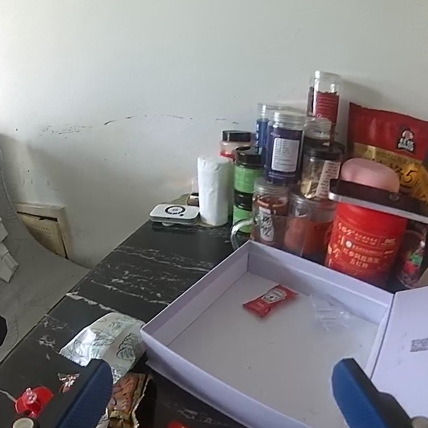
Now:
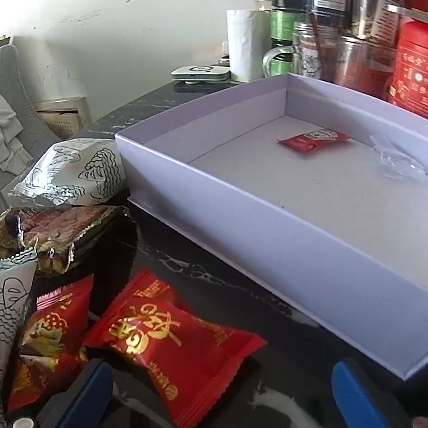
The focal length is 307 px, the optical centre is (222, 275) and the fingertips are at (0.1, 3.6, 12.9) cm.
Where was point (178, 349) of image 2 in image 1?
out of view
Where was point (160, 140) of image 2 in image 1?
[164, 326]
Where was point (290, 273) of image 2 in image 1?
[256, 420]
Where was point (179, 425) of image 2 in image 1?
out of view
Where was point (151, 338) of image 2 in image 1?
out of view
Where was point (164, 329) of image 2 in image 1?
out of view
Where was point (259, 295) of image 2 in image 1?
out of view
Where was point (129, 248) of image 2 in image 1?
[154, 401]
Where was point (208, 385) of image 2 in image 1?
out of view
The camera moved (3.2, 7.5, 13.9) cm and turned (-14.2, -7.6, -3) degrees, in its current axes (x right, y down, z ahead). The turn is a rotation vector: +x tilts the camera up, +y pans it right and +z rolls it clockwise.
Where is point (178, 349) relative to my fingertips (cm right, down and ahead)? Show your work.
Same point in image 1: out of view, so can't triangulate
Depth by eye: about 12.8 cm
Right of the camera = (x - centre x) * depth / focal length = (178 - 222) * 12.8 / 307 = -1.8 cm
Down from the camera = (y - centre y) * depth / focal length = (349 - 275) * 12.8 / 307 = 3.1 cm
From the fingertips = (right, down, depth) - fingertips = (-1.8, 3.1, 12.8) - (0.1, 3.6, 12.9) = (-1.9, -0.5, -0.1) cm
Between the fingers? yes
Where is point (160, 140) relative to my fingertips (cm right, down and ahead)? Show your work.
Same point in image 1: (164, 326)
Lens distortion: too large to triangulate
Depth by eye: about 22.8 cm
Right of the camera: about -5.0 cm
Down from the camera: about -10.9 cm
From the fingertips = (right, down, depth) - fingertips = (-5.0, -10.9, 22.8) - (0.1, 3.6, 12.9) = (-5.1, -14.5, 9.9) cm
Between the fingers? no
